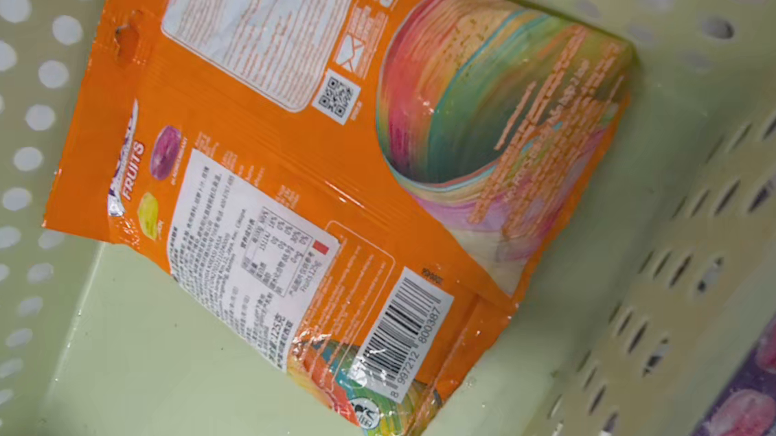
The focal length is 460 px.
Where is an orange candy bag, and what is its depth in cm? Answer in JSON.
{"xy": [341, 134], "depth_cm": 13.8}
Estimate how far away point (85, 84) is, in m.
0.17
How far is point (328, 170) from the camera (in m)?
0.14
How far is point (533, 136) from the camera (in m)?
0.12
